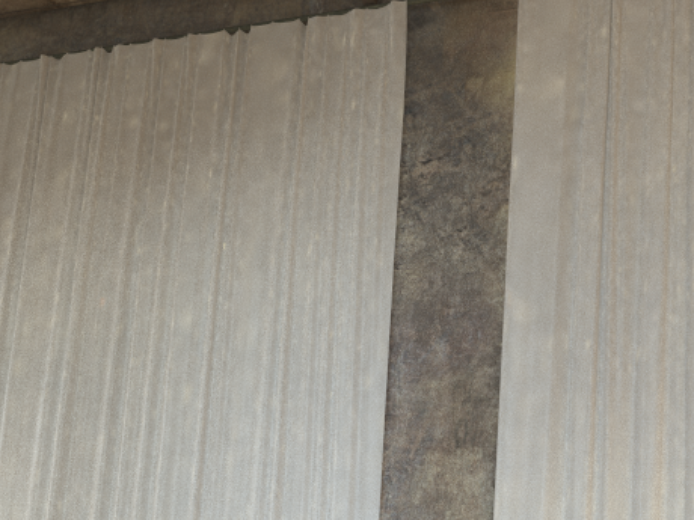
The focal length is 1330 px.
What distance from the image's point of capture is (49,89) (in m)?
13.4

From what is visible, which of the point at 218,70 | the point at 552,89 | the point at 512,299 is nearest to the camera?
the point at 512,299

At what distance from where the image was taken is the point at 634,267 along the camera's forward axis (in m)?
11.0

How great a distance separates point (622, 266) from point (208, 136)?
13.1 feet

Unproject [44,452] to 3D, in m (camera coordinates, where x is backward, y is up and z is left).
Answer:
(-11.64, -1.69, 2.70)

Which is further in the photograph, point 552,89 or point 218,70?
point 218,70

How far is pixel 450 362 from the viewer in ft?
36.7

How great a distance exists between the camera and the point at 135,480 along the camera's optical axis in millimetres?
11295

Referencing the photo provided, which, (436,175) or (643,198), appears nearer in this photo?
(643,198)

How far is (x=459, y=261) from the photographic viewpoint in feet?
38.0

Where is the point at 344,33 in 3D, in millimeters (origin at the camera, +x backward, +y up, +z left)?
(-12711, 1997, 50)

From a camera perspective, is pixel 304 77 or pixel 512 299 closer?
pixel 512 299

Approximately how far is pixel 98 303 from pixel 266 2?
11.0 ft

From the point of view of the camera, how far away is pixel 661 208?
11.1m

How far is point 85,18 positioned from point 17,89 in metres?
1.02

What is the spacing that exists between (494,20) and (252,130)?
7.57 feet

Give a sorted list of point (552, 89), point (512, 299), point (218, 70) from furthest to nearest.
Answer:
point (218, 70) → point (552, 89) → point (512, 299)

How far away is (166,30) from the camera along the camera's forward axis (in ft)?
44.4

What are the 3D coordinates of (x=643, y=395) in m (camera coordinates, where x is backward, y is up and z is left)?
(-10.45, -1.05, -2.26)

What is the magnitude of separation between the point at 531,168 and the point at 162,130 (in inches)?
138

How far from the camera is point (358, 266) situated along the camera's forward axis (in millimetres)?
11601

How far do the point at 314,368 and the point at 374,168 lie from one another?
74.1 inches

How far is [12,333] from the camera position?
40.5 ft
